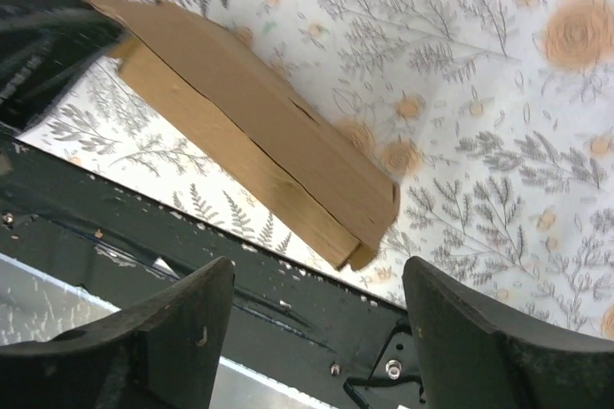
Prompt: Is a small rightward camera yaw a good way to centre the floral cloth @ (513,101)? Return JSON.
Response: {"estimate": "yes"}

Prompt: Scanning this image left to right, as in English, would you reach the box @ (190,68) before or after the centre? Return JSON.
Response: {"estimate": "before"}

